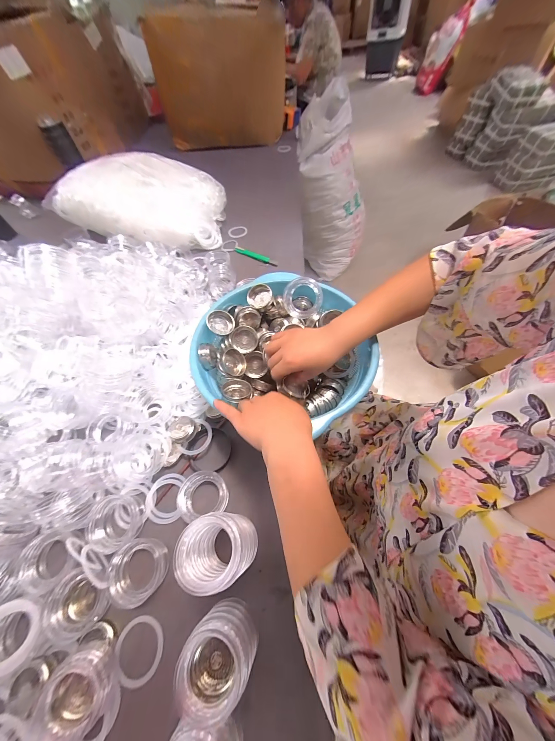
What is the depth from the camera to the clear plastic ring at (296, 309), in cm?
44.1
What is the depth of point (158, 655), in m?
0.297
